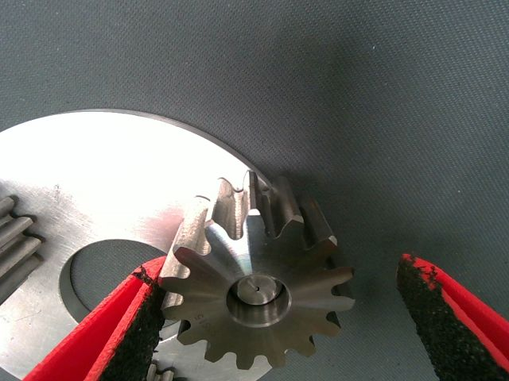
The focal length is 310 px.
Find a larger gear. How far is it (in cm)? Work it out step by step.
Location: (246, 279)
Opposite edges: (169, 319), (331, 232)
Size in the image = sqrt((331 - 169)^2 + (319 - 232)^2) = 184 px
True size: about 4.7 cm
Distance from the camera = focal length * true size / size in the image = 310 * 4.7 / 184 = 7.9 cm
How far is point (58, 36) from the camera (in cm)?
8.9
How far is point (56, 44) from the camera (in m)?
0.089
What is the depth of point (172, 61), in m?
0.092
